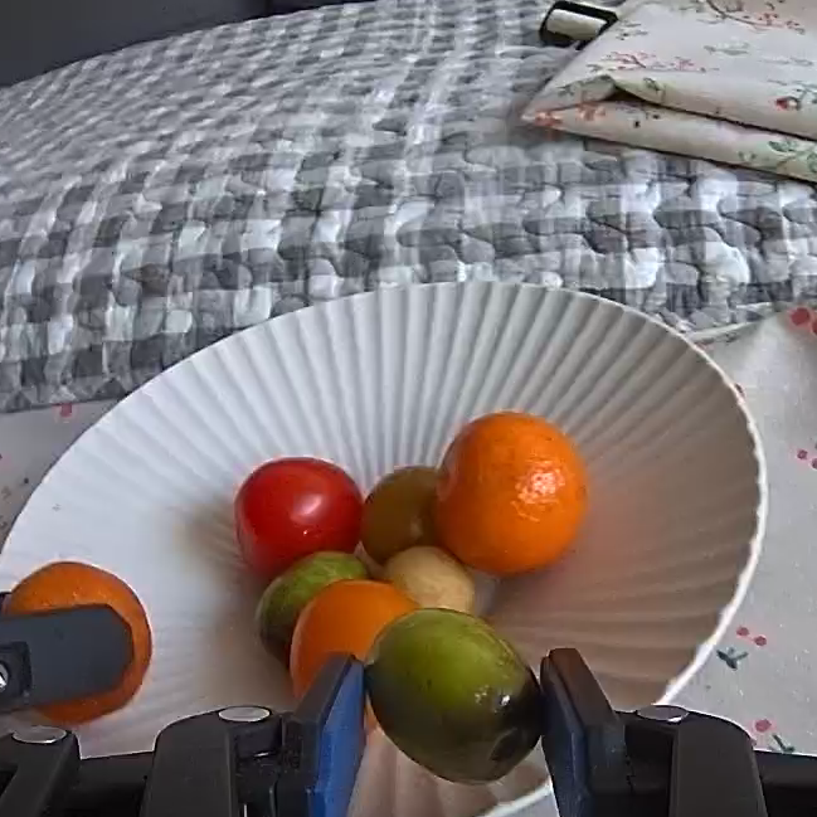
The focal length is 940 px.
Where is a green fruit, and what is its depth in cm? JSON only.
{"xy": [451, 687], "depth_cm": 12.8}
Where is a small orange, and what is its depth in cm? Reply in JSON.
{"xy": [59, 585], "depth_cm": 19.3}
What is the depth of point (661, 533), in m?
0.231
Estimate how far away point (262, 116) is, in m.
0.467
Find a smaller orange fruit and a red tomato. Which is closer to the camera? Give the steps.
Smaller orange fruit: at (514, 477), depth ≈ 23.2 cm
Red tomato: at (297, 506), depth ≈ 26.1 cm
Depths: 23.2 < 26.1
Answer: smaller orange fruit
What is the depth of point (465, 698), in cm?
12.7
